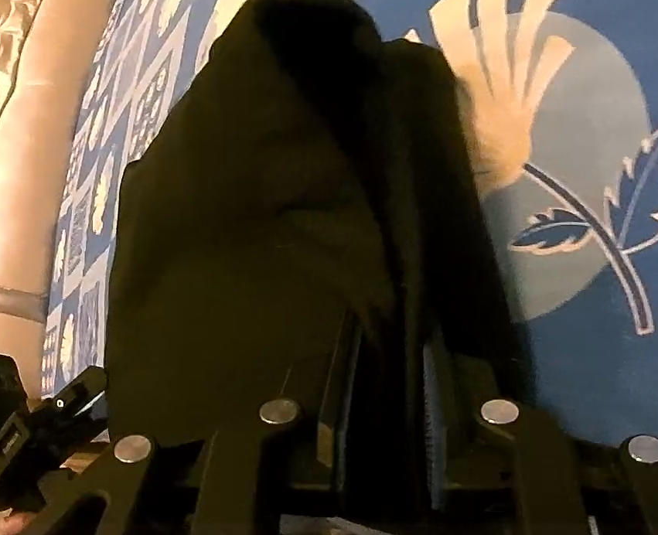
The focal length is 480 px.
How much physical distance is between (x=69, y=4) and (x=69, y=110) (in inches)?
16.17

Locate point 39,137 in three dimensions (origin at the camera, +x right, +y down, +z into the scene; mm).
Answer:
(-830, -330, 1131)

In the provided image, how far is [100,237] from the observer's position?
67.5 centimetres

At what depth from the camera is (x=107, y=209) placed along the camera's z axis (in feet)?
2.167

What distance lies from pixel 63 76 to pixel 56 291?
0.664 meters

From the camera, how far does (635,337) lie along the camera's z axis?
10.2 cm

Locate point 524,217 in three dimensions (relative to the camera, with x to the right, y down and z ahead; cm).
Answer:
(5.8, -1.4, 13.3)

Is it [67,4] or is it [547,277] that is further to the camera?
[67,4]

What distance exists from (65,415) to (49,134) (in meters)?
1.174

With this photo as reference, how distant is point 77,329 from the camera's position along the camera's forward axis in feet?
2.382

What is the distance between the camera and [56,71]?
1.178 m

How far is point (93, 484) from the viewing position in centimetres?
6.4

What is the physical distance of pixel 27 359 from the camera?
100.1 cm

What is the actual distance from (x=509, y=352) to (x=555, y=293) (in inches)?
0.86

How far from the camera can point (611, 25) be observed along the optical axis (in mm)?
110

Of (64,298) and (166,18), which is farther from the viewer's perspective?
(64,298)

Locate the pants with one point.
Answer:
[309, 195]

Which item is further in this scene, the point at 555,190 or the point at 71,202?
the point at 71,202
